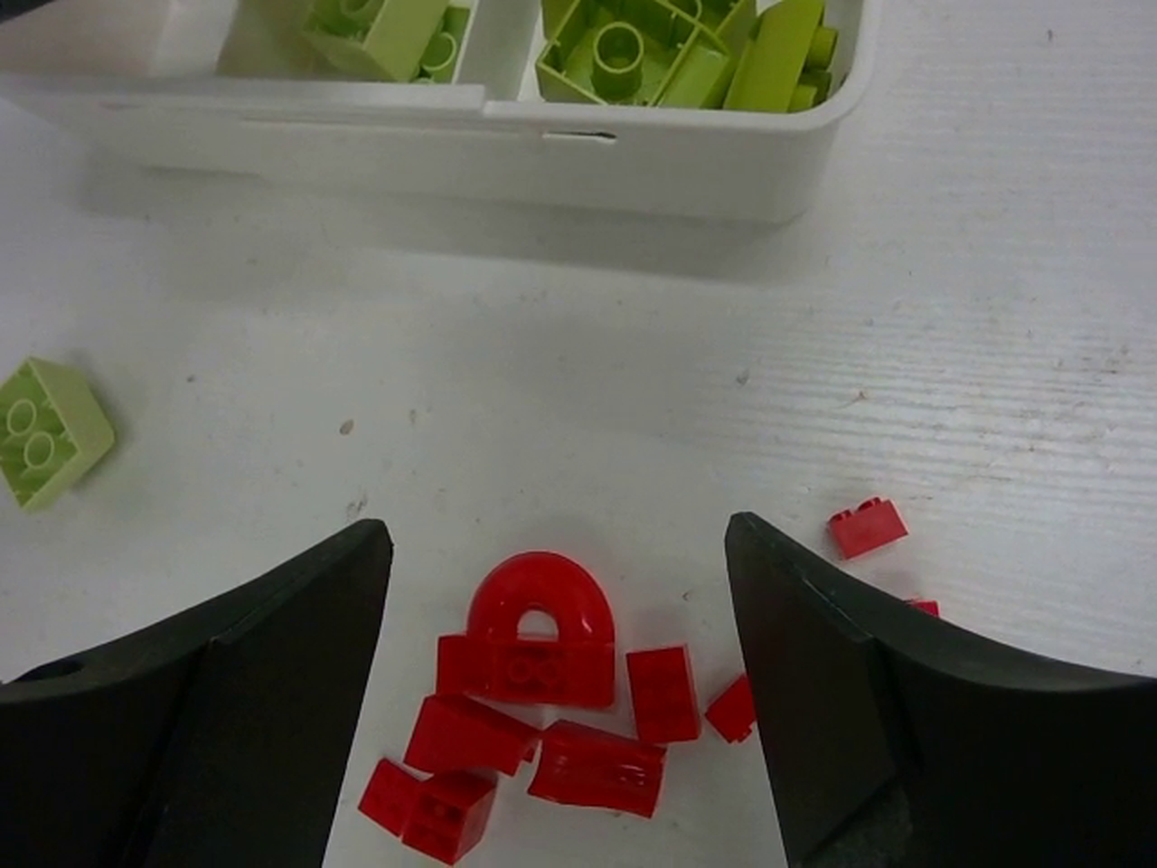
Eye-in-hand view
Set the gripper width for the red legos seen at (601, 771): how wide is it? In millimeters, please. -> Roughly 18 mm.
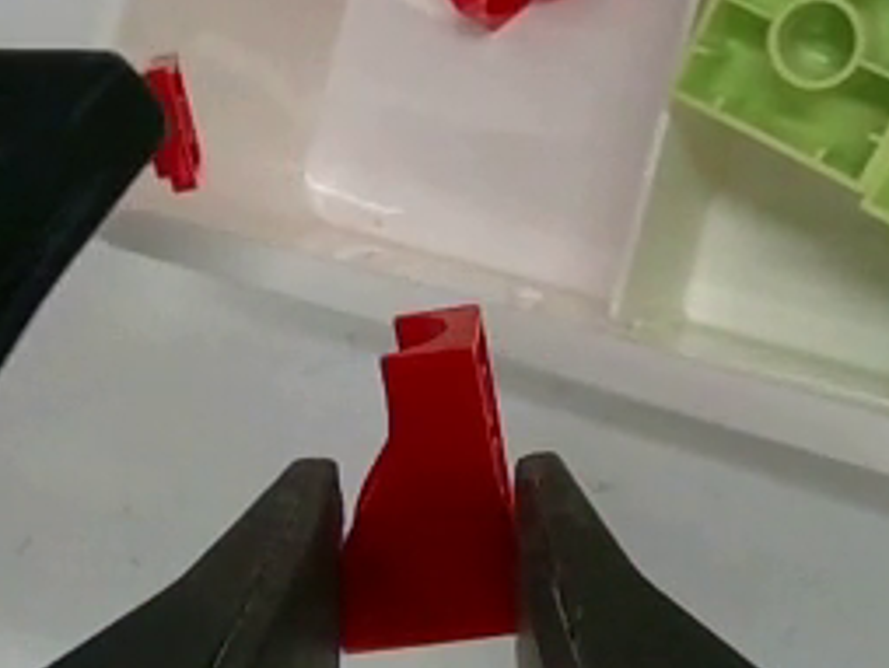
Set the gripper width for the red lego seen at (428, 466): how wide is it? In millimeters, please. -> Roughly 15 mm.
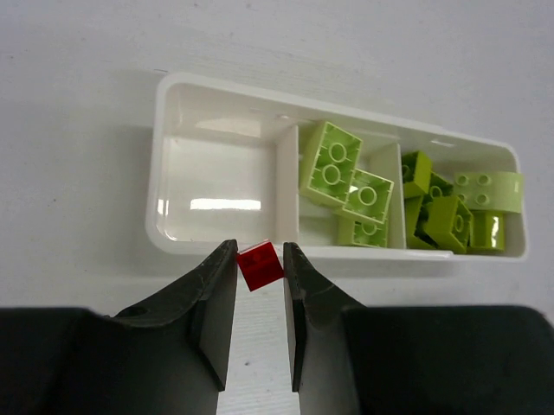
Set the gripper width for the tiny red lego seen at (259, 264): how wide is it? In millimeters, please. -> Roughly 16 mm.
